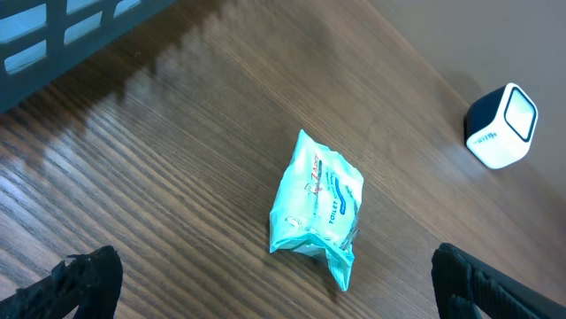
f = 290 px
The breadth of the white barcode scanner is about 5.5 inches.
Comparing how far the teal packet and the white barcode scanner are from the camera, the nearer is the teal packet.
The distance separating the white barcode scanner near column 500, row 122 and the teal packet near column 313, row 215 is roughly 16.6 inches.
